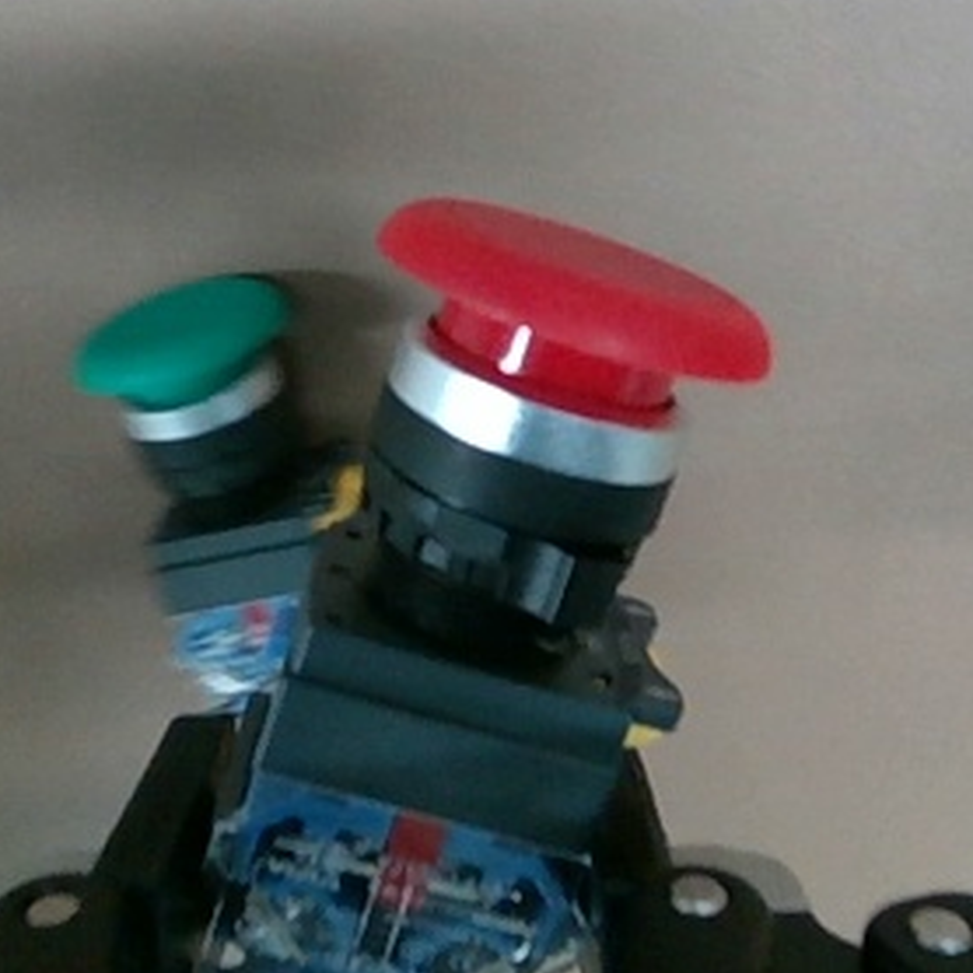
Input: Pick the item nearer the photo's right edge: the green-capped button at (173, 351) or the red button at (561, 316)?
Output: The red button
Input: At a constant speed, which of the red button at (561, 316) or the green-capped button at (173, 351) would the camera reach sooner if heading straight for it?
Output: The red button
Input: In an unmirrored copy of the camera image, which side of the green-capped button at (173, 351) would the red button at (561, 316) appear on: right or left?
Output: Right
